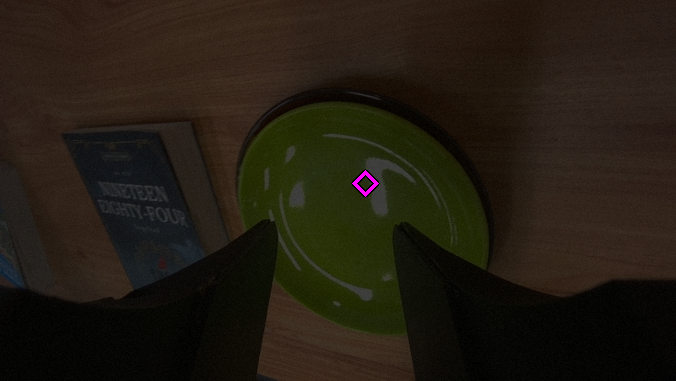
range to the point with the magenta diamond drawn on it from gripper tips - 0.048 m
